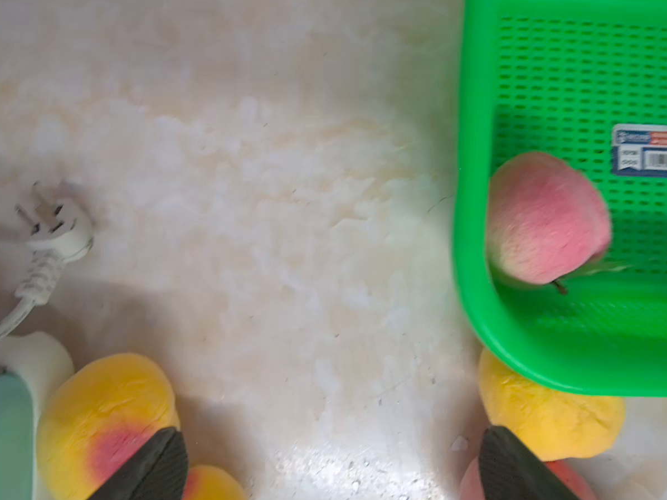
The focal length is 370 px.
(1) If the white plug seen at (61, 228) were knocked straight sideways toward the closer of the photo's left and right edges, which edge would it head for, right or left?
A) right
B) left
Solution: B
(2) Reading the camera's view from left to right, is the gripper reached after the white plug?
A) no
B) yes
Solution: B
